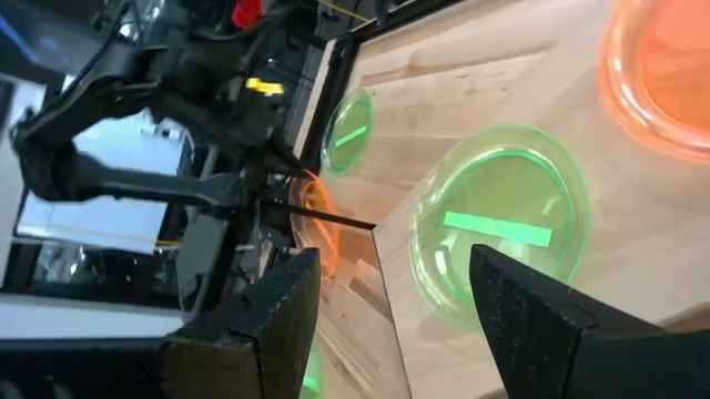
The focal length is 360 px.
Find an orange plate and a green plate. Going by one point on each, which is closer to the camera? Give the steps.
Orange plate: at (655, 54), depth ≈ 21.2 cm
Green plate: at (504, 200), depth ≈ 28.0 cm
Compare the depths: 21.2 < 28.0
Closer: orange plate
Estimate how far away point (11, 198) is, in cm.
260.3
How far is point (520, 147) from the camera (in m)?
0.280
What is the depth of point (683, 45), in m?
0.201
